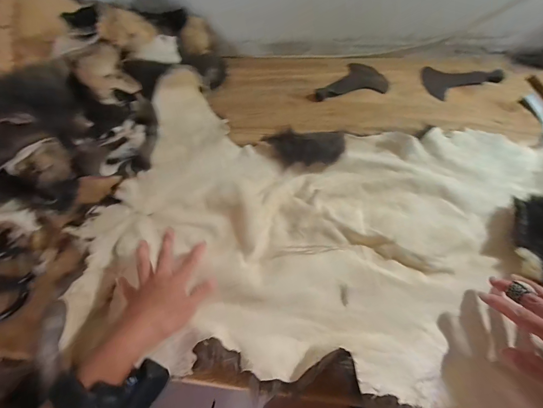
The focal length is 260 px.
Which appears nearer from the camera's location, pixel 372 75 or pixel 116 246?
pixel 116 246

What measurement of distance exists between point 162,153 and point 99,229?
0.578 ft

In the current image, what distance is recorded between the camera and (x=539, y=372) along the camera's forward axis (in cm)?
24.9

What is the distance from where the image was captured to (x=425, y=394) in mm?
258

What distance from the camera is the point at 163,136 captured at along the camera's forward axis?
517 millimetres

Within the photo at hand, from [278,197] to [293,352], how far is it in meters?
0.224

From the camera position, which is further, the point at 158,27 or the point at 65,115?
the point at 158,27

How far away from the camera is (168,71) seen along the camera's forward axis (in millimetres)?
505

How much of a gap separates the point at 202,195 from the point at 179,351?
0.760ft

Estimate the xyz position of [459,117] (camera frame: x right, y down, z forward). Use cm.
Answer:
(37.6, -17.3, 51.2)

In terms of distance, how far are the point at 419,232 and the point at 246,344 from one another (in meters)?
0.290

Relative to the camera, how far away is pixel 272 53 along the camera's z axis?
25.25 inches

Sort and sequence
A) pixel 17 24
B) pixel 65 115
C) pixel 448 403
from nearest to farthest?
pixel 448 403
pixel 65 115
pixel 17 24

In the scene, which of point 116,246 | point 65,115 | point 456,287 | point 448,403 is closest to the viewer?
point 448,403

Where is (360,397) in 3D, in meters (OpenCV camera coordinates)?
(0.086, 0.186, 0.247)

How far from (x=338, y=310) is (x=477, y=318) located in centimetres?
17.0

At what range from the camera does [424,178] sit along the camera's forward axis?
1.392ft

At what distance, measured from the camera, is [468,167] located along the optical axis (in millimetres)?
429

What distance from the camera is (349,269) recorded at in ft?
1.196

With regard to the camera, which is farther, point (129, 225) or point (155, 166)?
point (155, 166)

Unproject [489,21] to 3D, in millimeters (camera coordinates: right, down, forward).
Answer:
(452, -377, 530)

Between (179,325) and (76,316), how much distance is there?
0.515 feet

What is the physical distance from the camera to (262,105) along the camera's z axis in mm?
570
